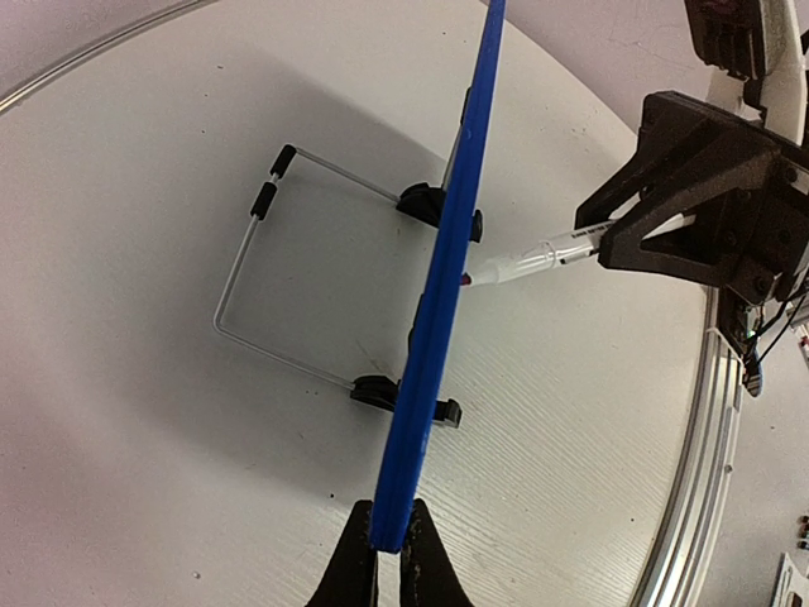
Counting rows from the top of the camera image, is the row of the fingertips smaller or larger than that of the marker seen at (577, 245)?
larger
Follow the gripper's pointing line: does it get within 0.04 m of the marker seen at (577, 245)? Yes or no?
no
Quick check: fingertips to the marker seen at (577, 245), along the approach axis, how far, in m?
0.067
